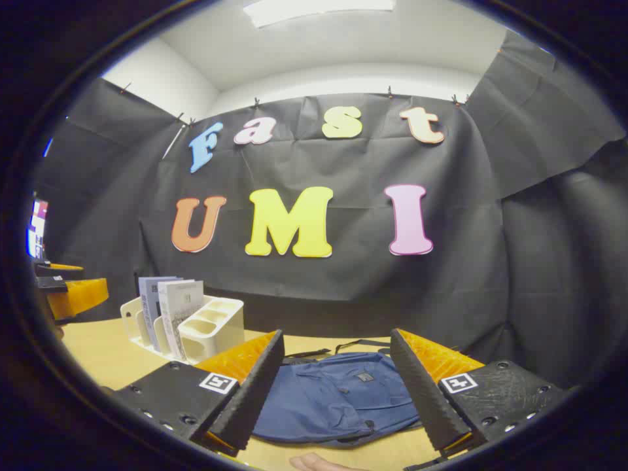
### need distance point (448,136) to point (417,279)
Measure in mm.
783mm

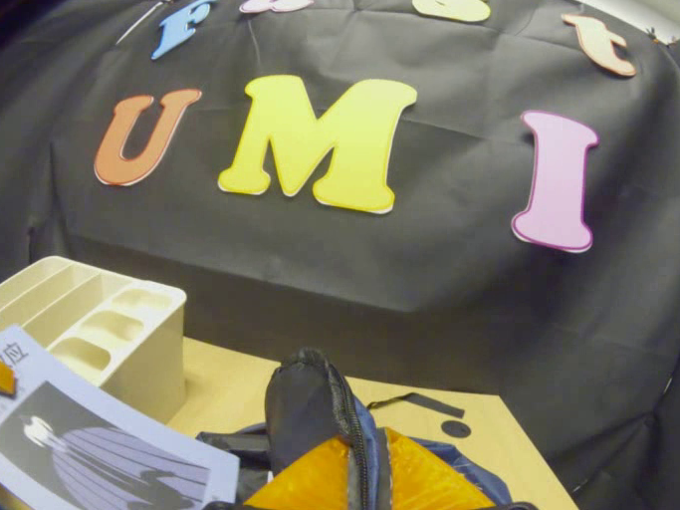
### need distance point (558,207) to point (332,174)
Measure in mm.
434mm

